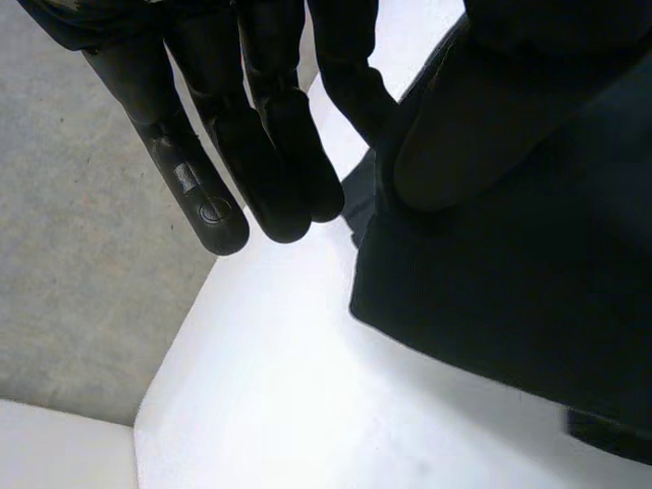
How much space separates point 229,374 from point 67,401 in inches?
14.55

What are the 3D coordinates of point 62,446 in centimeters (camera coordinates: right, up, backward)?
(-39.2, -29.5, -58.7)

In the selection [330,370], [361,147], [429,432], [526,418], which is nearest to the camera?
[526,418]

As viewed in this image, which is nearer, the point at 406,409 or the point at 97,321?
the point at 406,409

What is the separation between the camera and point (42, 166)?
0.61 meters

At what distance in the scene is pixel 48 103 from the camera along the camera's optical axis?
59.9cm

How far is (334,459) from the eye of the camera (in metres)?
0.31

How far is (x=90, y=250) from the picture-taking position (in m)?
0.66

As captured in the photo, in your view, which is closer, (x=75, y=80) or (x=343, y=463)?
(x=343, y=463)

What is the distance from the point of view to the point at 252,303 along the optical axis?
56.3 centimetres

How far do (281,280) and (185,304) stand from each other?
0.30 m

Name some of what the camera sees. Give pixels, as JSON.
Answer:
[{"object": "cloth", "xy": [509, 306]}]

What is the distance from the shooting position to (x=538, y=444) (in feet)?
0.69

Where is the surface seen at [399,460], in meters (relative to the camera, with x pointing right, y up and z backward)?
(0.049, -0.144, -0.268)

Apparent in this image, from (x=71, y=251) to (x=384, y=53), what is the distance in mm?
577

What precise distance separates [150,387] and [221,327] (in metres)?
0.25

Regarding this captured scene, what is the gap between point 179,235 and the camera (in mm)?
720

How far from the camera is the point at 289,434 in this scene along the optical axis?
1.213ft
